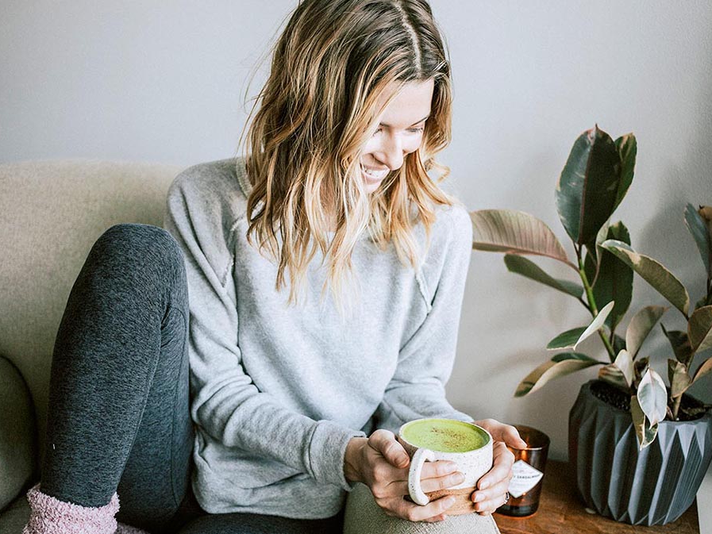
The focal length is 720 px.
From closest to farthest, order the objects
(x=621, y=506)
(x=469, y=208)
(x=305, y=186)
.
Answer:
1. (x=305, y=186)
2. (x=621, y=506)
3. (x=469, y=208)

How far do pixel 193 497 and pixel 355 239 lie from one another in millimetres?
440

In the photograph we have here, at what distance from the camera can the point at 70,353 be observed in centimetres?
73

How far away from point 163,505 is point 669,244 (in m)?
0.92

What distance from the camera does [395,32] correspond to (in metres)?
0.84

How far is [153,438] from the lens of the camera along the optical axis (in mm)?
889

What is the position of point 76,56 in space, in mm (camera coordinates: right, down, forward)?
(-571, -430, 1458)

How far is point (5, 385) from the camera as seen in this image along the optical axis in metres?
1.08

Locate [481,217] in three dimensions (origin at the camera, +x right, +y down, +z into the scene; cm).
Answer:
(20, -8, 113)

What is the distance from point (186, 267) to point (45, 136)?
2.43 ft

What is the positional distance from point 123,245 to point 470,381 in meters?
0.84

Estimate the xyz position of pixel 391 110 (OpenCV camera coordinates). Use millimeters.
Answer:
(42, -186, 850)

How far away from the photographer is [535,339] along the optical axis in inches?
53.1

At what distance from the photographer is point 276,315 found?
3.24 ft

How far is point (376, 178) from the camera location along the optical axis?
3.07 feet

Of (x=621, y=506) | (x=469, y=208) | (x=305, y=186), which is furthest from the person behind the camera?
(x=469, y=208)

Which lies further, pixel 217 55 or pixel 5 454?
pixel 217 55

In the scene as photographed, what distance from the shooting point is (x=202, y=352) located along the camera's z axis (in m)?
0.98

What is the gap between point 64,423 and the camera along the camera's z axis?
0.73 m

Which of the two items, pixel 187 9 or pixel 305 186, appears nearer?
pixel 305 186

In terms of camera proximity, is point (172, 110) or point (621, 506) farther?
point (172, 110)

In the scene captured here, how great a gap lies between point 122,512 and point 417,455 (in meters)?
0.44

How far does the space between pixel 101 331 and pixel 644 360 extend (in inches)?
32.5
